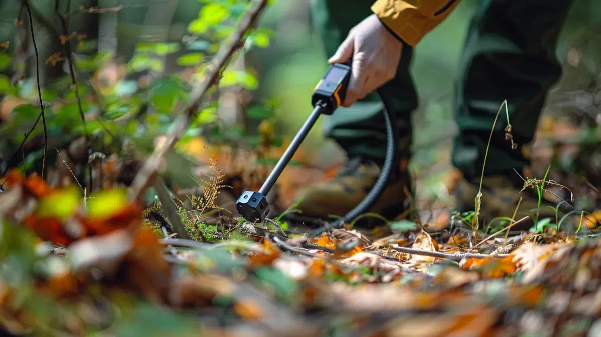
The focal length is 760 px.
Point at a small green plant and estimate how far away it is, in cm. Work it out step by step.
Location: (482, 177)
Edges: (472, 229), (506, 99)
Apparent span = sqrt((506 - 472)^2 + (229 - 99)^2) = 134 px
Real span ≈ 16.9 cm
Depth = focal length * real span / apparent span = 760 * 16.9 / 134 = 95.9 cm
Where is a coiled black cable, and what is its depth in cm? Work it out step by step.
Location: (383, 173)
Edges: (339, 227), (393, 105)
Apparent span = sqrt((393 - 339)^2 + (227 - 105)^2) = 133 px
Real span ≈ 20.1 cm
Depth = focal length * real span / apparent span = 760 * 20.1 / 133 = 114.9 cm
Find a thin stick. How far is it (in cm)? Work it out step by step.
Location: (444, 255)
Edges: (390, 247), (508, 256)
Apparent span = sqrt((508 - 390)^2 + (256 - 247)^2) = 118 px
Real span ≈ 13.1 cm
Depth = focal length * real span / apparent span = 760 * 13.1 / 118 = 84.4 cm
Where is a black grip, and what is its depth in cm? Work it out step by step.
Location: (332, 87)
Edges: (322, 112), (349, 59)
Apparent span = sqrt((349 - 322)^2 + (112 - 59)^2) = 59 px
Real span ≈ 8.0 cm
Depth = focal length * real span / apparent span = 760 * 8.0 / 59 = 103.1 cm
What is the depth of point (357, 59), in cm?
103.9
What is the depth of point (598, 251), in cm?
68.0
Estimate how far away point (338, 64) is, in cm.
105.5
